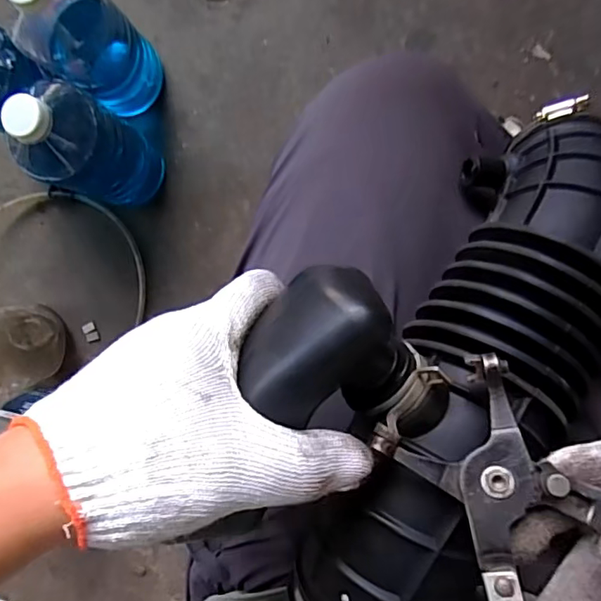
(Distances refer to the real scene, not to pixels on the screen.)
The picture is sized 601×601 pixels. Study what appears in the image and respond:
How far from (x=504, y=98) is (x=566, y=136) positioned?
390 millimetres

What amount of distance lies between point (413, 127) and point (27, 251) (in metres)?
0.586

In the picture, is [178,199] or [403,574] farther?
[178,199]

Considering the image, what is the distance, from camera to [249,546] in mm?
362

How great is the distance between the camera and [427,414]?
0.851ft

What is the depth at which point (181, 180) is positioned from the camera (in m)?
0.718

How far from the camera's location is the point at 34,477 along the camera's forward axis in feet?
0.609

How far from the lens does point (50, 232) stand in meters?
0.733

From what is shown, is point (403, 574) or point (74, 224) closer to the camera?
point (403, 574)

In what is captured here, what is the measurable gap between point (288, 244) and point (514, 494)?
20.5 centimetres

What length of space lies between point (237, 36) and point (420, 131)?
1.423 feet

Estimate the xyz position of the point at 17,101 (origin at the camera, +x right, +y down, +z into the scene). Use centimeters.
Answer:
(-24.8, -17.4, 46.1)

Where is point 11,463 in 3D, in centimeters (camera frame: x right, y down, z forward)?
(-10.4, 5.9, 18.8)

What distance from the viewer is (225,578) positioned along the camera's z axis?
1.214 feet

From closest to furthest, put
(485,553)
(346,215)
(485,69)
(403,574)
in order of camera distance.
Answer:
(485,553) < (403,574) < (346,215) < (485,69)

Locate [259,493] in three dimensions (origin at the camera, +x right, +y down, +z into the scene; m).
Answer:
(-0.016, 0.073, 0.206)

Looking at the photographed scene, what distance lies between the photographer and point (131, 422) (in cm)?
20.0

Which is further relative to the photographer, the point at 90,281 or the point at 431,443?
the point at 90,281

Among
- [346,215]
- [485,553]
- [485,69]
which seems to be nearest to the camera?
[485,553]

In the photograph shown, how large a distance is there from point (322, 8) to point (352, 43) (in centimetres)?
5.8

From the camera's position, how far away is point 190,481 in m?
0.194

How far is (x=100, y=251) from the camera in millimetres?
724

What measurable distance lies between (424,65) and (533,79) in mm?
369
